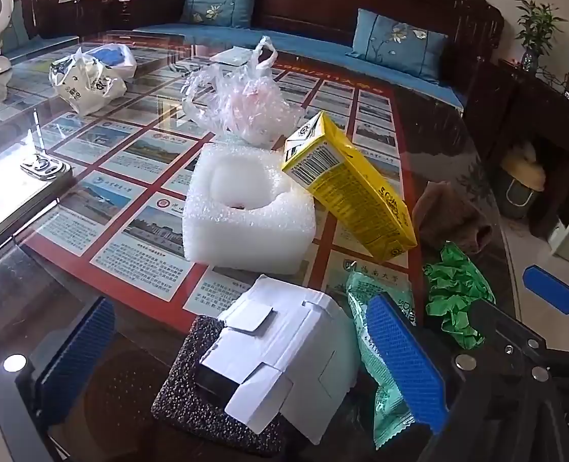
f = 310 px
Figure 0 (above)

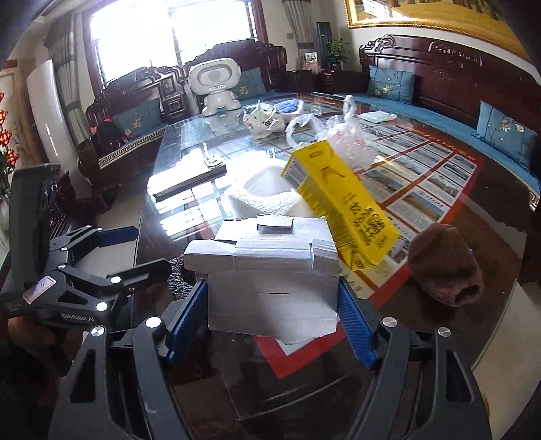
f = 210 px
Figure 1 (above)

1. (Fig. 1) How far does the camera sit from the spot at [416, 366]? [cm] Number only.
11.0
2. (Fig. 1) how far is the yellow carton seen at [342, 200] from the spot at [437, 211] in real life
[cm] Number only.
19.3
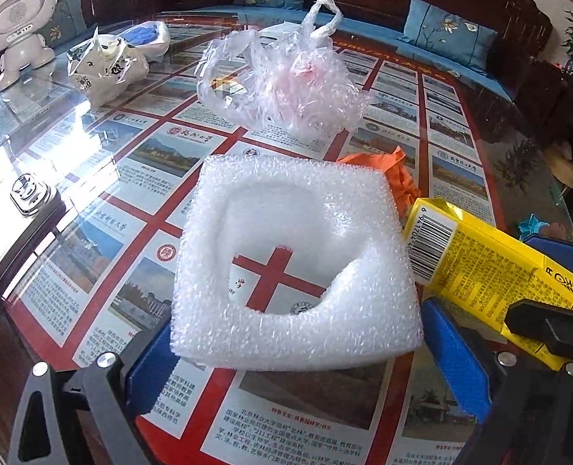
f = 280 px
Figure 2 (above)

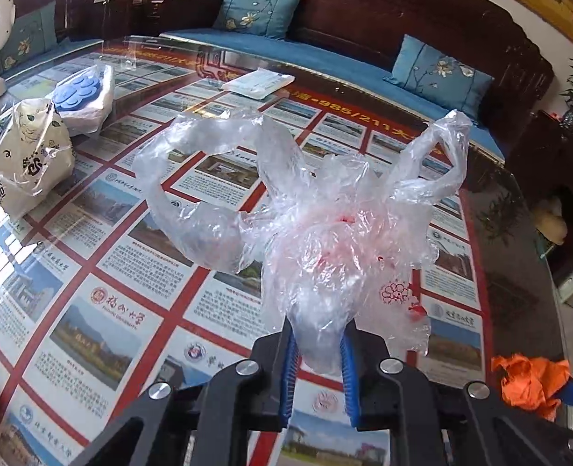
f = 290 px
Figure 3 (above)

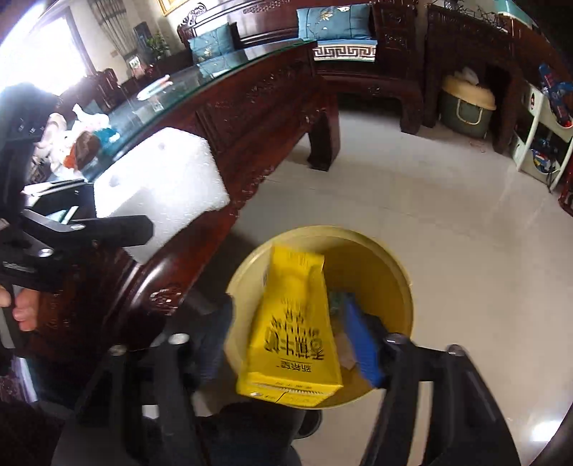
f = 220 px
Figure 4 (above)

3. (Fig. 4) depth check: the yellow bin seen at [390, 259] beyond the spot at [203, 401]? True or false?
false
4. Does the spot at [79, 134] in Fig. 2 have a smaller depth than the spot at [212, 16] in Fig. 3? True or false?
true
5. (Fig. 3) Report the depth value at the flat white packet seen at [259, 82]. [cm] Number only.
44.5
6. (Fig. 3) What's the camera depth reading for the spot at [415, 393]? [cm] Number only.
6.0
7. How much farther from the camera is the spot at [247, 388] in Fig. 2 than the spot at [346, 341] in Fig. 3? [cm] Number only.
2.4
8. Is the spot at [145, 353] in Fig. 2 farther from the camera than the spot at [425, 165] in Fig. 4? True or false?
false
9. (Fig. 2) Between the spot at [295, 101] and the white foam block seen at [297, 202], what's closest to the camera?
white foam block seen at [297, 202]
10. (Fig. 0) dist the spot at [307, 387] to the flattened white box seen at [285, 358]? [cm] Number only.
1.9
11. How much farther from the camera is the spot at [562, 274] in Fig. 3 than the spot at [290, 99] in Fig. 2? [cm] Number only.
81.6
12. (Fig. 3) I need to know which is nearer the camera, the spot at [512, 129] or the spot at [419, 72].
spot at [512, 129]
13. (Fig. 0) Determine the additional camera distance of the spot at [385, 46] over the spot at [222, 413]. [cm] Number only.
119.6
